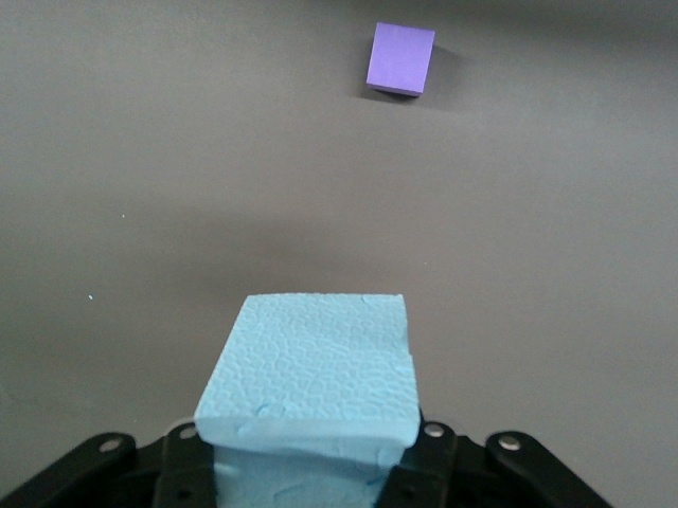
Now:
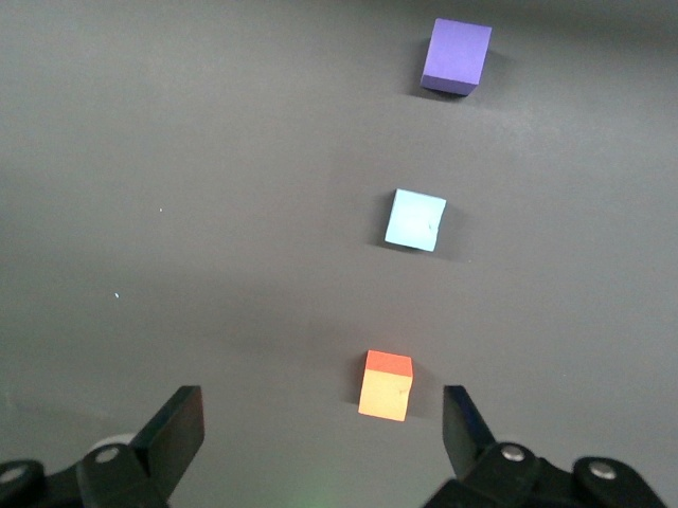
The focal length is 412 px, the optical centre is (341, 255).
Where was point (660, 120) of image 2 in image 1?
[617, 119]
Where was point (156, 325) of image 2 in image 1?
[130, 325]
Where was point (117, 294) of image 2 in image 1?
[91, 296]
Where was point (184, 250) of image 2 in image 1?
[149, 255]
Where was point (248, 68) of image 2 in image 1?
[194, 72]
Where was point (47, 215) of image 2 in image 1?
[14, 223]
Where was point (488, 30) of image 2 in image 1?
[432, 34]
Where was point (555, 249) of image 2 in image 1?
[510, 250]
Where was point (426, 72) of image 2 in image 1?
[369, 80]
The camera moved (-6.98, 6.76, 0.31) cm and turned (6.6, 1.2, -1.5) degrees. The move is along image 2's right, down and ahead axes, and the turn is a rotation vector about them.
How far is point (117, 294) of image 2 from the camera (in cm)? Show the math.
Match in image 1: (91, 296)
Lens distortion: small
Corrected for the turn = (91, 296) rotated by (-6.6, -1.2, 1.5) degrees = (73, 339)
Parallax in y = 339 − 294 = 45 px
Pixels from centre = 339 − 255 = 84 px
Depth = (focal length × move down − pixels from centre × move ahead) ÷ parallax = (412 × 6.76 − 84 × 0.31) ÷ 45 = (2785.12 − 26.04) ÷ 45 = 2759.08 ÷ 45 = 61.3 cm
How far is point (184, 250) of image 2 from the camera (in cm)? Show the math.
Match in image 1: (149, 255)
Lens distortion: small
Corrected for the turn = (149, 255) rotated by (-6.6, -1.2, 1.5) degrees = (137, 298)
Parallax in y = 298 − 250 = 48 px
Pixels from centre = 298 − 255 = 43 px
Depth = (focal length × move down − pixels from centre × move ahead) ÷ parallax = (412 × 6.76 − 43 × 0.31) ÷ 48 = (2785.12 − 13.33) ÷ 48 = 2771.79 ÷ 48 = 57.7 cm
